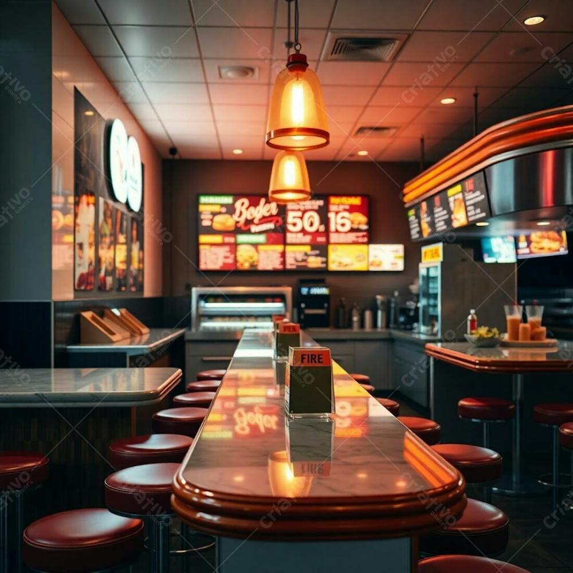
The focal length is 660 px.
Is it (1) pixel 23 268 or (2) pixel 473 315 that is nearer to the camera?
(1) pixel 23 268

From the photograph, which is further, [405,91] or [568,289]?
[568,289]

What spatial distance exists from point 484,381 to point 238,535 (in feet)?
14.4

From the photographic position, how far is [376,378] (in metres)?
7.88

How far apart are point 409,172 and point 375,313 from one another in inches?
77.3

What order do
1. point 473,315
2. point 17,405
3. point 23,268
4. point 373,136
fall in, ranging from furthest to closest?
point 373,136 → point 473,315 → point 23,268 → point 17,405

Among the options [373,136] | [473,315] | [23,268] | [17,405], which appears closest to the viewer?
[17,405]

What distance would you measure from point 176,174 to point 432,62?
175 inches

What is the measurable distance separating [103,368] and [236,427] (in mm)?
2437

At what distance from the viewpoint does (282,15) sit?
428cm

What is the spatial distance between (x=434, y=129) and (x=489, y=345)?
9.93 ft

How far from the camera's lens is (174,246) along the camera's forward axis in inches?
341

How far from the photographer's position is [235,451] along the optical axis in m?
1.48

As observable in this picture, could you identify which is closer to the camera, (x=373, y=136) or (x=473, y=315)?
(x=473, y=315)

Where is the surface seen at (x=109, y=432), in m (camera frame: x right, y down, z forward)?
(-0.80, 0.66, 2.96)

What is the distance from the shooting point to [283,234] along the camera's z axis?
28.4 ft

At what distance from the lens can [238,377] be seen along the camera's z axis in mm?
2822

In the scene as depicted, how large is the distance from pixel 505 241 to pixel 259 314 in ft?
9.95

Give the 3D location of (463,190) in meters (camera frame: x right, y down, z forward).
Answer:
(1.54, -0.83, 5.70)

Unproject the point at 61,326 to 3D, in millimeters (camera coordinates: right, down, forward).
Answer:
(-1448, 259, 4230)

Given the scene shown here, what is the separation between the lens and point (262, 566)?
119cm

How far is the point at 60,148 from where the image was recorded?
4.26 metres

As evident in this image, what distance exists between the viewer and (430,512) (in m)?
1.16
